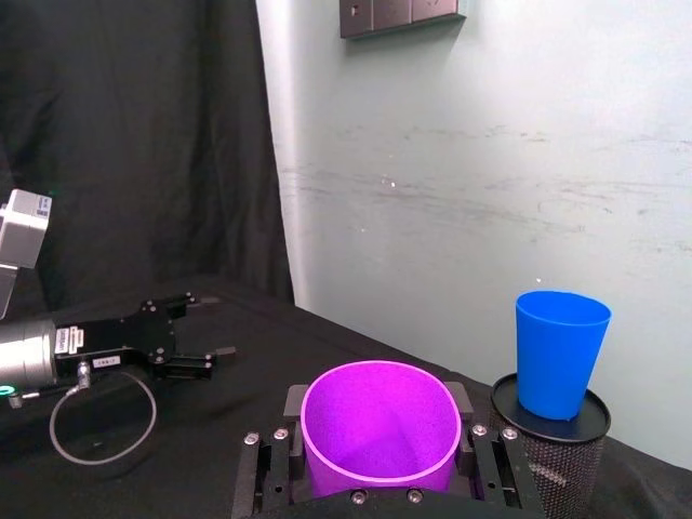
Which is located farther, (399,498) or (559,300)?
(559,300)

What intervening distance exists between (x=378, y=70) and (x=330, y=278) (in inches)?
20.16

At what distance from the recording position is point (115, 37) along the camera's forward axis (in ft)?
2.471

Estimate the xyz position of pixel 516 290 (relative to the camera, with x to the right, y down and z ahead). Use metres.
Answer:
(0.310, 0.055, 0.770)

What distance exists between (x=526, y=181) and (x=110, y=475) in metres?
0.695

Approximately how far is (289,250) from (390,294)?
331mm

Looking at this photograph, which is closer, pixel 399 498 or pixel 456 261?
pixel 399 498

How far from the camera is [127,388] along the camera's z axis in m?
0.513

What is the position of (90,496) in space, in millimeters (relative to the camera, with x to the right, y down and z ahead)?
(-221, 206, 366)

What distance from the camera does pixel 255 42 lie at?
0.925 meters

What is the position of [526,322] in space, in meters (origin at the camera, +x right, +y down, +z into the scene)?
(0.127, 0.044, 0.299)

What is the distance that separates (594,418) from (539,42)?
57.4cm

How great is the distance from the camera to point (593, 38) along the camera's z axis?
598 mm

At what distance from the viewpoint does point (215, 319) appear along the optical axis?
70.5 cm

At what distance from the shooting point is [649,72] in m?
0.566

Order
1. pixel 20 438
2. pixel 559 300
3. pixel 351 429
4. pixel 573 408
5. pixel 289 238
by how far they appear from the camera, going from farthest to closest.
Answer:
pixel 289 238, pixel 20 438, pixel 559 300, pixel 573 408, pixel 351 429

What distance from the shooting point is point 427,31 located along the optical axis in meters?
0.762

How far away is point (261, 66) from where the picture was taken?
0.945m

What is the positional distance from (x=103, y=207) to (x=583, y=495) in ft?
2.775

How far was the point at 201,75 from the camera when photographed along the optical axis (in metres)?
0.878

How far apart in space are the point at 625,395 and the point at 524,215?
0.333 metres

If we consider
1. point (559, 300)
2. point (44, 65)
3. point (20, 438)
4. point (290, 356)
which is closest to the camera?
point (559, 300)

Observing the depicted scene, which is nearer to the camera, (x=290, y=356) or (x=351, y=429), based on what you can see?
(x=351, y=429)
